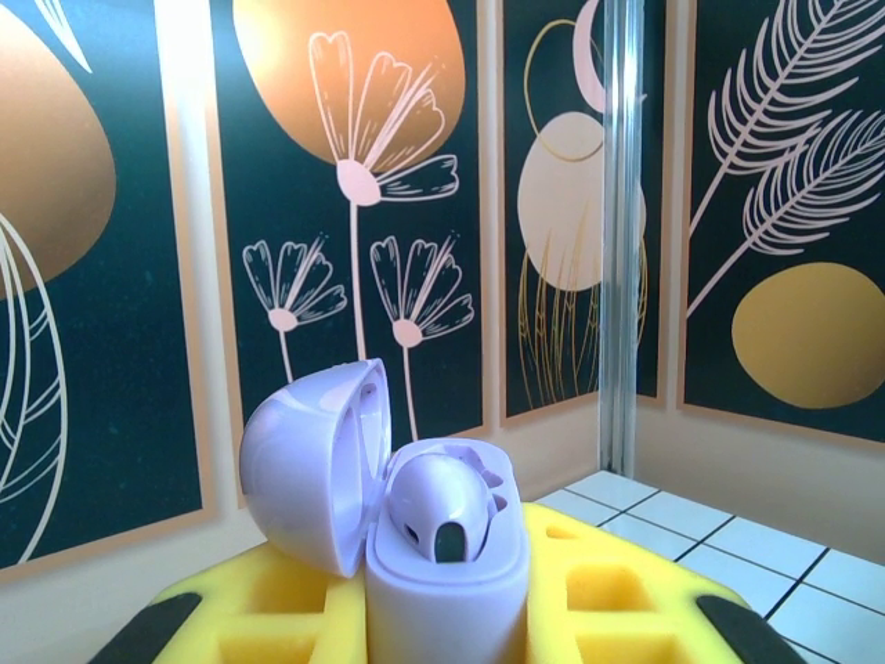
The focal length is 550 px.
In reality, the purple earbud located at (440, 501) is 1.4 cm wide.
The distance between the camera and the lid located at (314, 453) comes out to 6.2 cm.
